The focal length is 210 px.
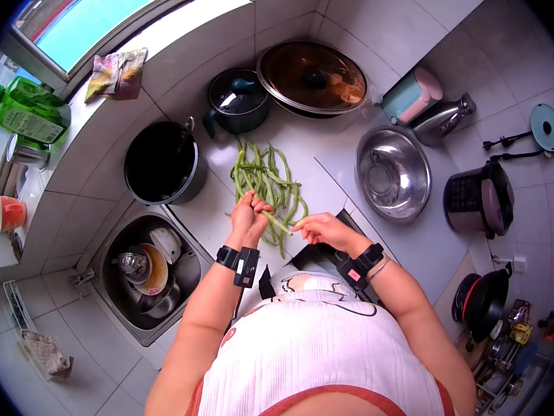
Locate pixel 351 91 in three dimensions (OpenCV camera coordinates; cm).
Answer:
(22.7, -35.8, 55.2)

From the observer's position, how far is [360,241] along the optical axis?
0.390 metres

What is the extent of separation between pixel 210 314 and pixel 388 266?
1.108 feet

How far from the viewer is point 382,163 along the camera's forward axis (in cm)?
67.0

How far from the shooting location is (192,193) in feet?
1.984

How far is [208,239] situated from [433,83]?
90.0 cm

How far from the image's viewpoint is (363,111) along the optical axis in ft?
1.884

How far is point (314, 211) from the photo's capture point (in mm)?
654

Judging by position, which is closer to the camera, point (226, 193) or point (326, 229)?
point (326, 229)

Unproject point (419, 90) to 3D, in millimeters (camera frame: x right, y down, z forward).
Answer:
(451, -377, 485)

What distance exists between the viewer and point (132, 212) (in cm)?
58.6

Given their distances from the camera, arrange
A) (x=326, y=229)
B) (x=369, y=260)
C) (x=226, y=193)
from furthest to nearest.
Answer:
(x=226, y=193) > (x=326, y=229) > (x=369, y=260)

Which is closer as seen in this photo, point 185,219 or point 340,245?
point 340,245

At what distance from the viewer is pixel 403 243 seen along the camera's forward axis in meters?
0.642

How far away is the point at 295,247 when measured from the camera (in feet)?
2.090

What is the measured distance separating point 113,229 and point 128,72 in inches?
20.76

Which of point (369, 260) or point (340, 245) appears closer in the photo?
point (369, 260)

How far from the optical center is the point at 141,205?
592 mm

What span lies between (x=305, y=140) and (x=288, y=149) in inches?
2.51

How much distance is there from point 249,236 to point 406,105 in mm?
657

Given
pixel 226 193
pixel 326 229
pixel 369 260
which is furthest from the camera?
pixel 226 193

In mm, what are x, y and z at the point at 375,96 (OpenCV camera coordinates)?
(298, -343, 534)

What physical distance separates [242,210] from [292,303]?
0.213 m
